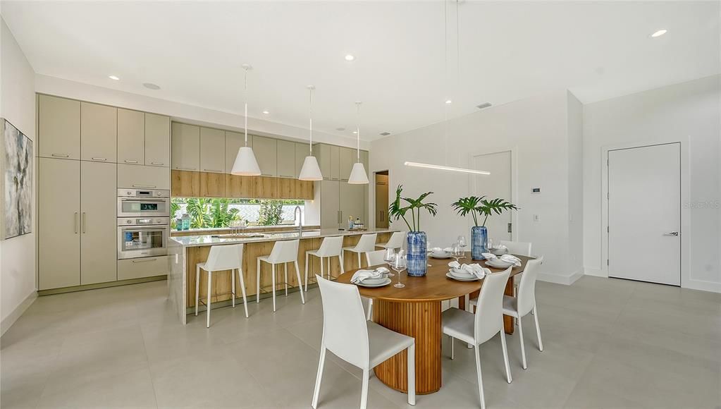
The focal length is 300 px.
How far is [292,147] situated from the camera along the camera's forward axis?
6.85 metres

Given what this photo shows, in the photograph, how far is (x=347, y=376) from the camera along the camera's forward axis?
220 cm

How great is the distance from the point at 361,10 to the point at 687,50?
12.8ft

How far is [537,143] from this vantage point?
487 cm

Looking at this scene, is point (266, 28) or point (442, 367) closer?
point (442, 367)

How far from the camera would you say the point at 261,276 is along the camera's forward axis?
4.05m

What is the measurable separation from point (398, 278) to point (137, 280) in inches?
185

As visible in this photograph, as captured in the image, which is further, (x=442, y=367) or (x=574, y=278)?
(x=574, y=278)

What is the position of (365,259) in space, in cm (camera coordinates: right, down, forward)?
(8, 92, 493)

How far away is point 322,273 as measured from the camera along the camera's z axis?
14.8 ft

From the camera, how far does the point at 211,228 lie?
599 cm

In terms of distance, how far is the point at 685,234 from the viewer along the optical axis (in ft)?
14.2

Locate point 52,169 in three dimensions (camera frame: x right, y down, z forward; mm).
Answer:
(-4270, -484, 4109)

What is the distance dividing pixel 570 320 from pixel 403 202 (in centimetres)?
442

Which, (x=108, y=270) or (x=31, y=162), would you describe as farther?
(x=108, y=270)

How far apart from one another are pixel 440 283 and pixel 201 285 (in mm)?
2937

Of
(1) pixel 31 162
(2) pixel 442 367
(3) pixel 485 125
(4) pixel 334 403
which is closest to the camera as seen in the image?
(4) pixel 334 403

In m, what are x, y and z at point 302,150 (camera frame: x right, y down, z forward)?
(-1.39, -1.28, 7.03)

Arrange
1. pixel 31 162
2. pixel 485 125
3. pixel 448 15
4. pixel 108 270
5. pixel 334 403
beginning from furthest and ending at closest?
pixel 485 125 → pixel 108 270 → pixel 31 162 → pixel 448 15 → pixel 334 403

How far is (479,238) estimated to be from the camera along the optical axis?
117 inches

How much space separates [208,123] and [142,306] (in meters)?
3.28

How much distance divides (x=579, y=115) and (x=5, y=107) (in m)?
7.63

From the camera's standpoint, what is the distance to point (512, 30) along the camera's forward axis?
3033 millimetres
